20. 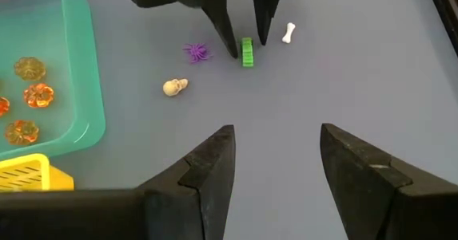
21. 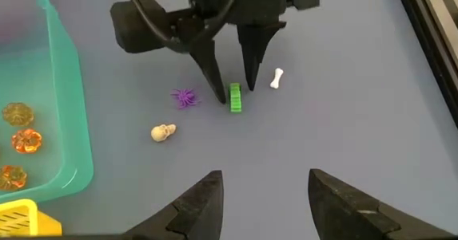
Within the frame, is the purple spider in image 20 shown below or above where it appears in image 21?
Above
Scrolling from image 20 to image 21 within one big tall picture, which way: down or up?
Up
